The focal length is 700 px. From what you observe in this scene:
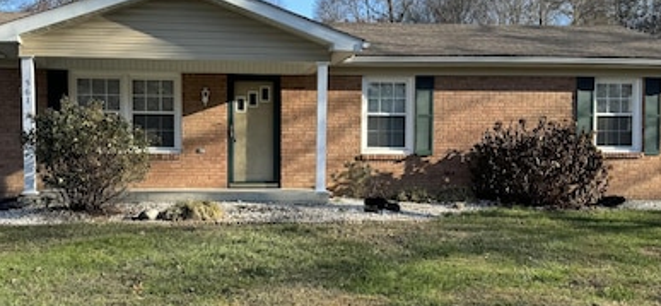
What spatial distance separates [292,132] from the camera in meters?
13.1

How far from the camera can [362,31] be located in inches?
602

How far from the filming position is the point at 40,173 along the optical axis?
35.2 ft

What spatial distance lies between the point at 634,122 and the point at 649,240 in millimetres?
5658

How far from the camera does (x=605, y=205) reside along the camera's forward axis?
12.6 meters

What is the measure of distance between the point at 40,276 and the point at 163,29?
223 inches

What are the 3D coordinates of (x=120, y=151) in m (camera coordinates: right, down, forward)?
(-2.92, -0.03, 9.58)

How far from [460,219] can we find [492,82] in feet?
13.4

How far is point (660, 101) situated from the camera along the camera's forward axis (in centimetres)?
1402

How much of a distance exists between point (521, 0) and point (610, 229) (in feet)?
132

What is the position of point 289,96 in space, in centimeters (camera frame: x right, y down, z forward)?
(-77, -104, 1307)

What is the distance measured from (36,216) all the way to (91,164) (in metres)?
1.14

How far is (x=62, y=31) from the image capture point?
10592 millimetres

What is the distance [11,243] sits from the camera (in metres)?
7.58

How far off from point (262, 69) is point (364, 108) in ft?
6.90

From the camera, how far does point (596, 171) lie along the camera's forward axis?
39.5 ft

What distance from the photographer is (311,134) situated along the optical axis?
1318 centimetres

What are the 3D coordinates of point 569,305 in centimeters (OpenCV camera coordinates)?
(187, 120, 567)

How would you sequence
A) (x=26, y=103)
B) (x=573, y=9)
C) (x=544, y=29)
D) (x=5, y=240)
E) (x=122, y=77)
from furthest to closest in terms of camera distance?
1. (x=573, y=9)
2. (x=544, y=29)
3. (x=122, y=77)
4. (x=26, y=103)
5. (x=5, y=240)

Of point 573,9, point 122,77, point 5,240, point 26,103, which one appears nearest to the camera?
point 5,240

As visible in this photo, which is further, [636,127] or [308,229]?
[636,127]

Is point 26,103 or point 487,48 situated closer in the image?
point 26,103

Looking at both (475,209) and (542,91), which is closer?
(475,209)
